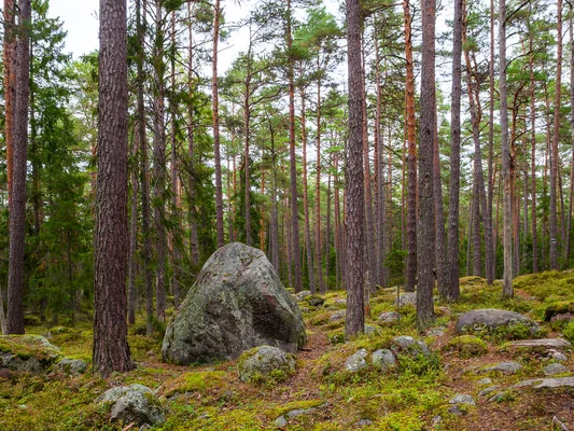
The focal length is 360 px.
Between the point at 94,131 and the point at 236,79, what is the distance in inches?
346

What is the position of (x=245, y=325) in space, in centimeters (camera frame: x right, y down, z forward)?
(-91, 243, 786)

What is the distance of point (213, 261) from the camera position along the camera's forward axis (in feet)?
29.3

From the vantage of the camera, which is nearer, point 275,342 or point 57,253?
point 275,342

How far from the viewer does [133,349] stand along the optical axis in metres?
9.02

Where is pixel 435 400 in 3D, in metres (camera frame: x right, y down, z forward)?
(1.77, 2.19, 4.16)

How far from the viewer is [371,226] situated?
17.5 metres

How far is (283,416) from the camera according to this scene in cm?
442

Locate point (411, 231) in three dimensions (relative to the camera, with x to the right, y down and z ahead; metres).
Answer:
(4.70, 0.58, 13.16)

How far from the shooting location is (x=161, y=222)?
30.9 ft

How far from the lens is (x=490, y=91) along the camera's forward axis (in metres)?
17.7

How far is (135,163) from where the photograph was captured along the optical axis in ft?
28.9

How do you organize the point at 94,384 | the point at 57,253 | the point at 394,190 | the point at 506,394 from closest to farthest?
the point at 506,394 < the point at 94,384 < the point at 57,253 < the point at 394,190

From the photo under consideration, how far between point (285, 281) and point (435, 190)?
79.6 feet

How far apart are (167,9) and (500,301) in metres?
12.2

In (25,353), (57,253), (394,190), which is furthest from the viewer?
(394,190)

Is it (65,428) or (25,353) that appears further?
(25,353)

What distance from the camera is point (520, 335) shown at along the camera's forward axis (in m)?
6.35

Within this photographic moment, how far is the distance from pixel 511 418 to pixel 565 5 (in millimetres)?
21885

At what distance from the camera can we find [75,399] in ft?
17.3

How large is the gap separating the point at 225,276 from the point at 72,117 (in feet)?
58.2

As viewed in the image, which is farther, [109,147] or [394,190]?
[394,190]

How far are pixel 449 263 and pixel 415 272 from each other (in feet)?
7.89
